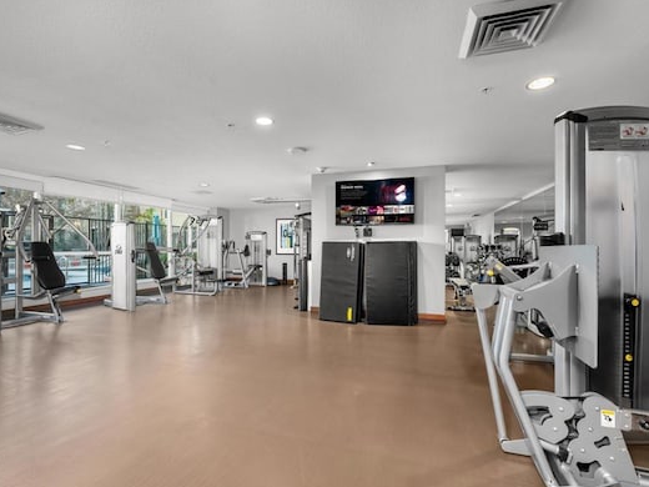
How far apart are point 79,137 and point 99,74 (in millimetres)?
1904

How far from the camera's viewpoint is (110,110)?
3059 mm

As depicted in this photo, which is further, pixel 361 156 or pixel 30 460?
pixel 361 156

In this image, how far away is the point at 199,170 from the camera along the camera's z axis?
18.3 ft

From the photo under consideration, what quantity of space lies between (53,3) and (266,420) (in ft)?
9.04

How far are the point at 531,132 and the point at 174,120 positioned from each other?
13.0ft

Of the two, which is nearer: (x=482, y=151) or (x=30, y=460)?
(x=30, y=460)

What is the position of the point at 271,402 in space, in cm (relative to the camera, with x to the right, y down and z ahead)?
(-41, 122, 250)

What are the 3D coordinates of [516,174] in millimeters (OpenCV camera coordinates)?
(3448, -1254, 6038)

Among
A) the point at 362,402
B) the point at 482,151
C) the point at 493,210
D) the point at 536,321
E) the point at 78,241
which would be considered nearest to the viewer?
the point at 536,321

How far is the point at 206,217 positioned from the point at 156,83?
6.18 meters

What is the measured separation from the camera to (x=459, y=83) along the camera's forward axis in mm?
2629

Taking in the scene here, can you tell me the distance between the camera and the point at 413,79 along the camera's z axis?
2.56 meters

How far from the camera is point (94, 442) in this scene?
196 cm

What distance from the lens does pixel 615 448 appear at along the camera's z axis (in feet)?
5.47

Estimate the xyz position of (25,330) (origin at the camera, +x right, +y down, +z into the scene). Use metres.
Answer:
(-4.43, 1.28, 4.71)

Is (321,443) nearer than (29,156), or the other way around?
(321,443)

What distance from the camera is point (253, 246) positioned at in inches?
421

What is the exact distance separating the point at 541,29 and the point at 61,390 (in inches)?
169

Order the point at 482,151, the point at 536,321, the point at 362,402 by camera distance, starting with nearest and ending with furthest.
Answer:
the point at 536,321
the point at 362,402
the point at 482,151

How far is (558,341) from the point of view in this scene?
191 cm

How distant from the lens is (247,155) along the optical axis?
466cm

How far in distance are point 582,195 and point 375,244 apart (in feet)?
11.0
